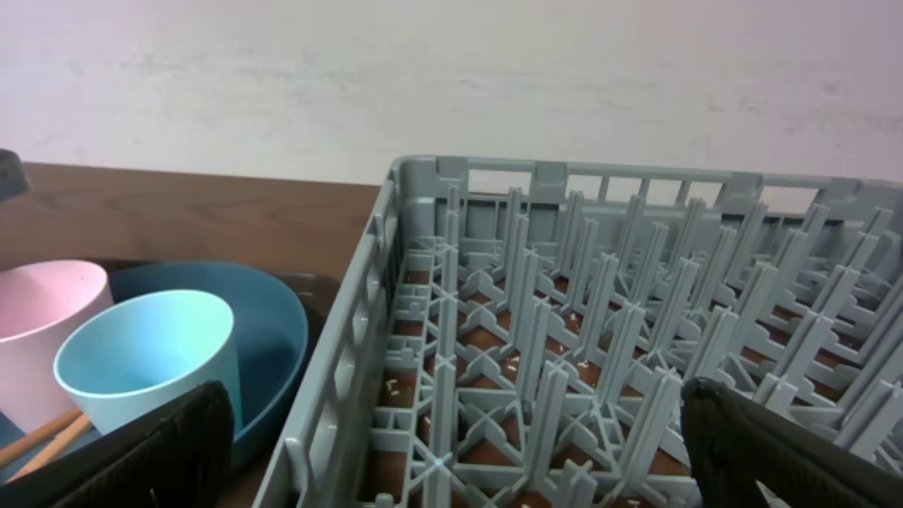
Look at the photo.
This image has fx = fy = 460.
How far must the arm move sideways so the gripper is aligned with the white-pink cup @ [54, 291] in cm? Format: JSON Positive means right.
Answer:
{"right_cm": -24.1}
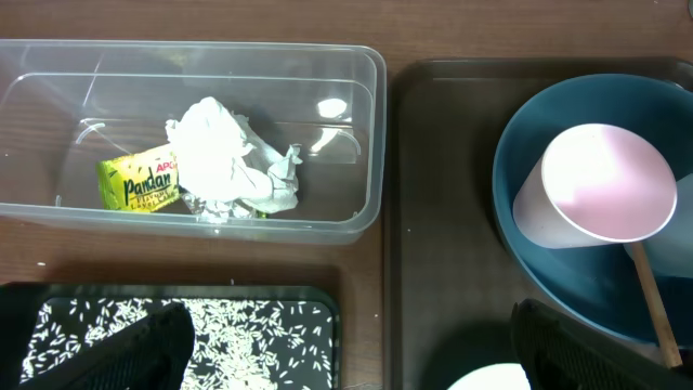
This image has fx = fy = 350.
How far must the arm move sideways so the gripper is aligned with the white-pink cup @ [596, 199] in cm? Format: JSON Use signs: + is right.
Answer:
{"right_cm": 16.3}
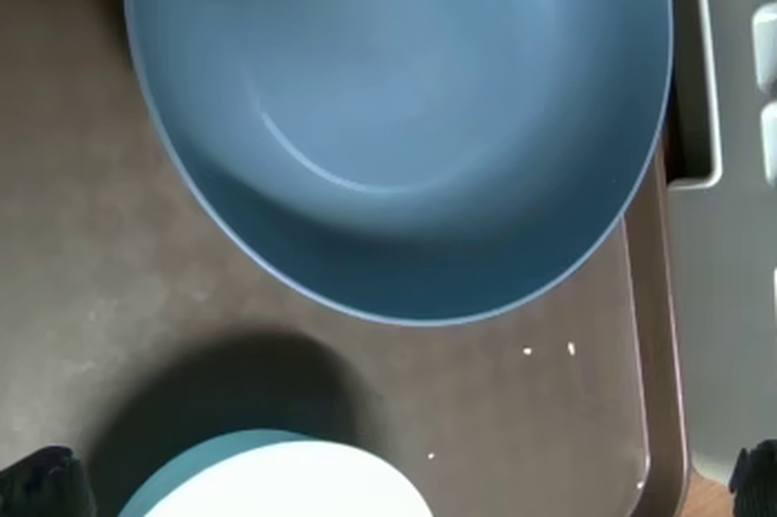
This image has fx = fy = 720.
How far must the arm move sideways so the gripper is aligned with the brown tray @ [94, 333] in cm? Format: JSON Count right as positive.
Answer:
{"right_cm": -10.1}
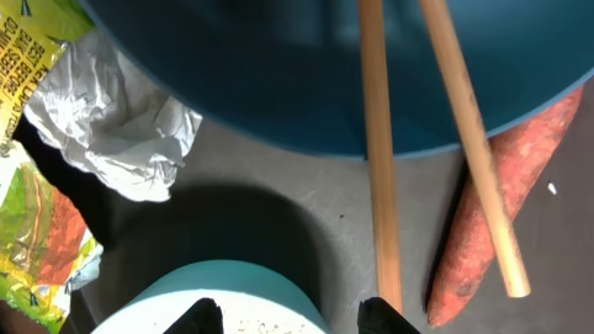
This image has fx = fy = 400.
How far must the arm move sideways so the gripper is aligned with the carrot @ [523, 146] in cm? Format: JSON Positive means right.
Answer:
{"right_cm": 9.1}
